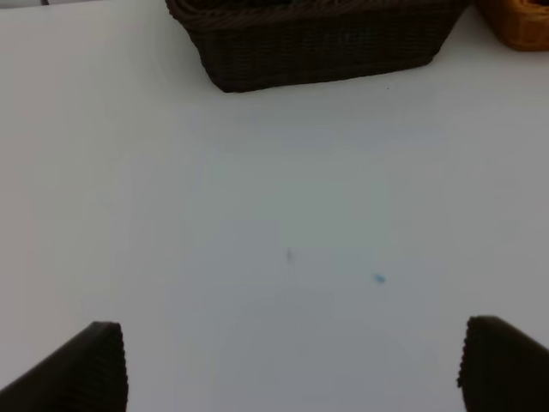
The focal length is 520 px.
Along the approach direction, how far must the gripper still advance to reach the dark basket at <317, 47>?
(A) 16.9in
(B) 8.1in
(A)

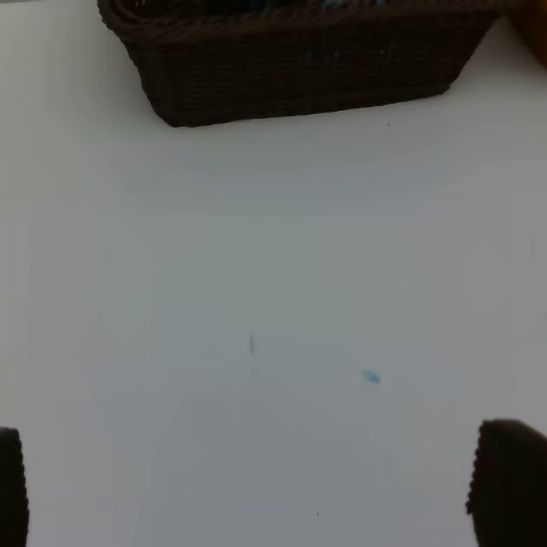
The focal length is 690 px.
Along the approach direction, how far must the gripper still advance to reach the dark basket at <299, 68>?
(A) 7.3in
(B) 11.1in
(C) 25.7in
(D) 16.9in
(D)

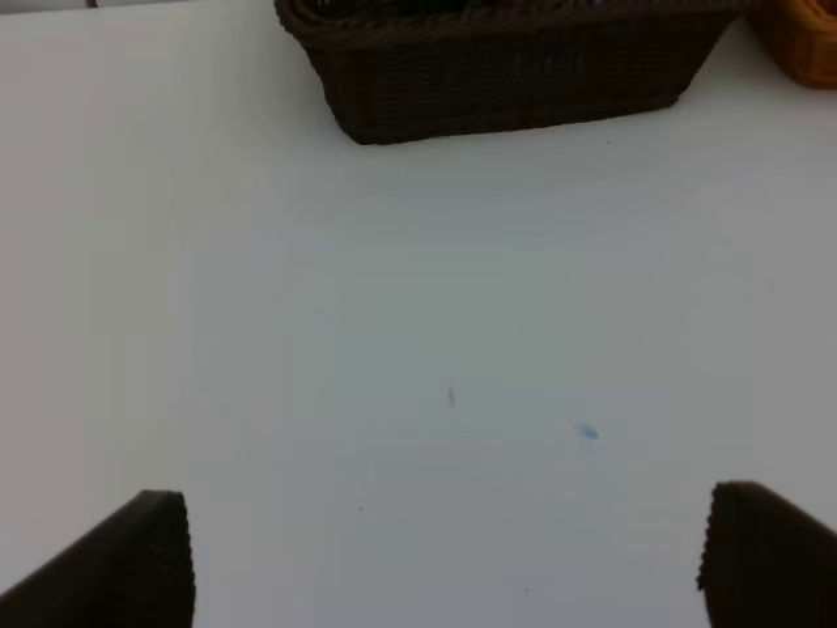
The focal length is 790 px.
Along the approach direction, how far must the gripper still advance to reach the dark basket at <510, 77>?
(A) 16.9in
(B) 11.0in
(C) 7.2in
(A)

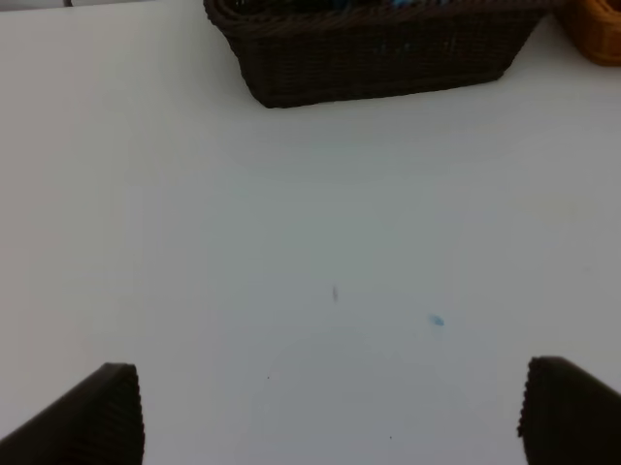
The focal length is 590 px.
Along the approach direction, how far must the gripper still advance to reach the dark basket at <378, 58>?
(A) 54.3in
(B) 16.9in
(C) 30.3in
(B)

